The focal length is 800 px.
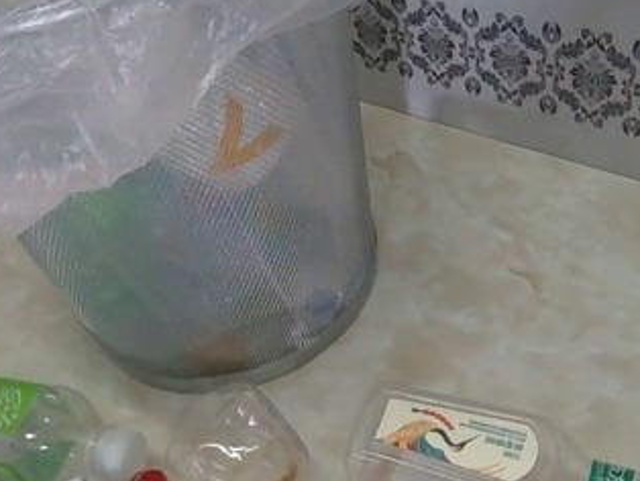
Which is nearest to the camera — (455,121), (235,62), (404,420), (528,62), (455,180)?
(235,62)

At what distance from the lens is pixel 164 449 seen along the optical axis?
48.1cm

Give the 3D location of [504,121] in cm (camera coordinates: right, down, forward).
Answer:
(13.6, -8.7, 62.0)

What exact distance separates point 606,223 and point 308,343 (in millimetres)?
217

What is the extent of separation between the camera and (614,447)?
0.434 metres

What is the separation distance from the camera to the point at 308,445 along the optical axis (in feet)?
1.538

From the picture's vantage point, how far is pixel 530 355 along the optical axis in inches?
19.16

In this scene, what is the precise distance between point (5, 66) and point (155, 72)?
5.7 cm

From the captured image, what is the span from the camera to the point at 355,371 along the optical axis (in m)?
0.501

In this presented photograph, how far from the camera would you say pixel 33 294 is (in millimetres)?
611

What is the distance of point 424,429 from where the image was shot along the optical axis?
0.395m

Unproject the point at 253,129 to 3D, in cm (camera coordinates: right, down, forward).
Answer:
(-3.2, -5.2, 38.5)

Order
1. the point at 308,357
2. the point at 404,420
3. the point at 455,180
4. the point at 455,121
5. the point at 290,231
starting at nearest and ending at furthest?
the point at 404,420, the point at 290,231, the point at 308,357, the point at 455,180, the point at 455,121

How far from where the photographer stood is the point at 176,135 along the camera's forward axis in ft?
1.163

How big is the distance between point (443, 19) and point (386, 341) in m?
0.240

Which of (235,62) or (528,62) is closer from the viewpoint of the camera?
(235,62)

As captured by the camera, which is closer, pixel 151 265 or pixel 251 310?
pixel 151 265

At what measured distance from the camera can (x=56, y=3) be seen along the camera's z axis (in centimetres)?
29.8

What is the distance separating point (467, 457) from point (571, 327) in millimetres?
150

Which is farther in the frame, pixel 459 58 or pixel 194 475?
pixel 459 58

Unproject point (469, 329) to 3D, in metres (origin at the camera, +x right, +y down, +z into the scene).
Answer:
(0.094, 0.056, 0.509)

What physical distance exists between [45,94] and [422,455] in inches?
9.32

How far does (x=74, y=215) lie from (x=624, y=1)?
0.346 m
